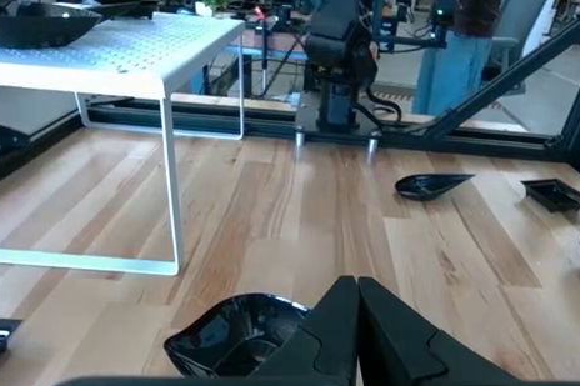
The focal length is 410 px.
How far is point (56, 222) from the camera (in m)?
0.373
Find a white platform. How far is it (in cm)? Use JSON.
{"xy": [135, 58], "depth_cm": 28.8}
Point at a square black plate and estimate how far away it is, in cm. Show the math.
Pixel: (551, 193)
Edge pixels: (530, 181), (577, 209)
Apparent size = √((577 - 530)² + (209 - 181)²) = 55 px
Real size ≈ 6.5 cm
Depth = focal length × real size / apparent size = 410 × 6.5 / 55 = 48.5 cm
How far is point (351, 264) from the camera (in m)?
0.363
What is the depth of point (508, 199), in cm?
50.2
